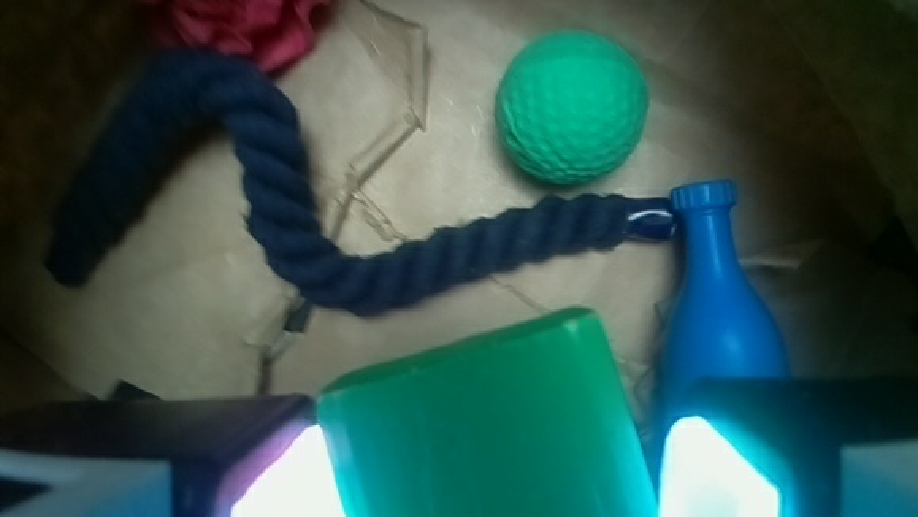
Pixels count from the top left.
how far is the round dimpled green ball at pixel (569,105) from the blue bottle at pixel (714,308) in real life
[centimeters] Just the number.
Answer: 6.5
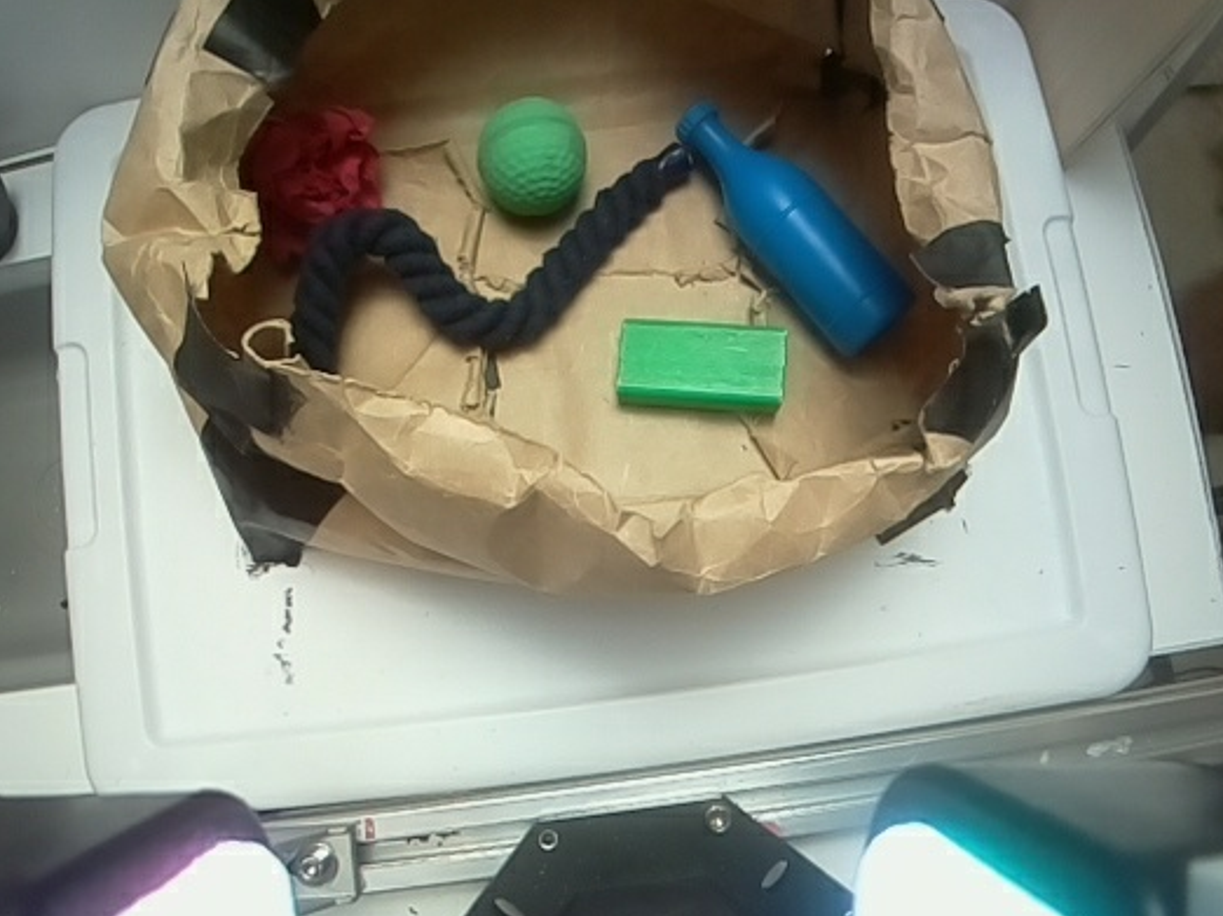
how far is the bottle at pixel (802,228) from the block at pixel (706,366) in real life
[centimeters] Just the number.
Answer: 5.9
